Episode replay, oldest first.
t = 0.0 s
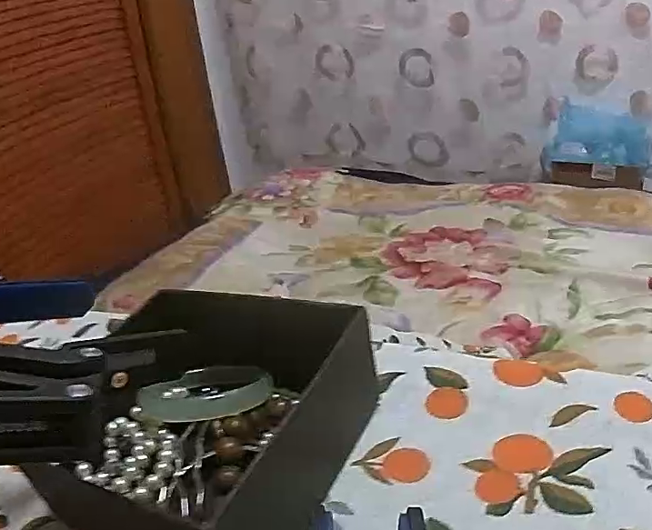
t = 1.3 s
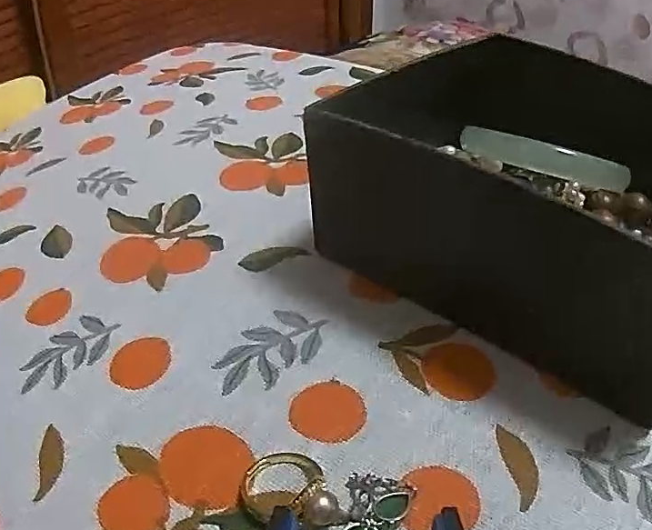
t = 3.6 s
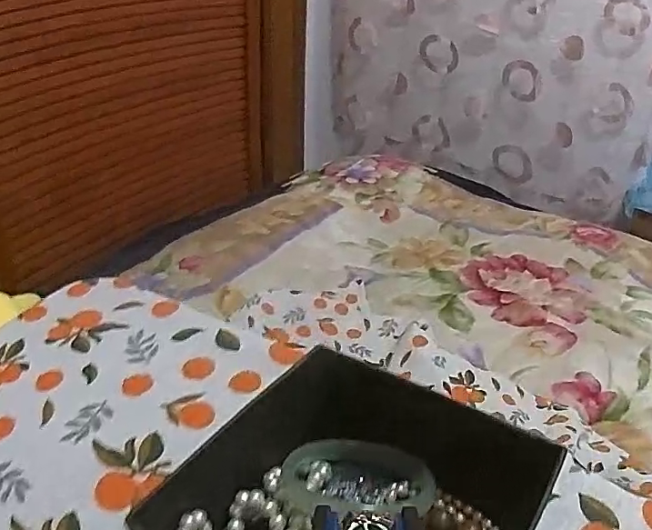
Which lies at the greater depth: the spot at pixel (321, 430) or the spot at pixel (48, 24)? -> spot at pixel (48, 24)
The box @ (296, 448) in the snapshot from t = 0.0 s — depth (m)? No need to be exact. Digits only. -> 0.20
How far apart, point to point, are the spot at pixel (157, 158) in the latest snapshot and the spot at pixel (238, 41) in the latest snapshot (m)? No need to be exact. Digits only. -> 0.34
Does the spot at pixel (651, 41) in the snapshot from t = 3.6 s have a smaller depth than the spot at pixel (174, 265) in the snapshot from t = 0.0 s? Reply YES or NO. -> NO
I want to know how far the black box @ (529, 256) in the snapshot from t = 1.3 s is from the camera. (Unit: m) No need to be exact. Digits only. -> 0.14
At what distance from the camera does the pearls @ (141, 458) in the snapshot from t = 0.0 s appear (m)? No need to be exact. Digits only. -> 0.24
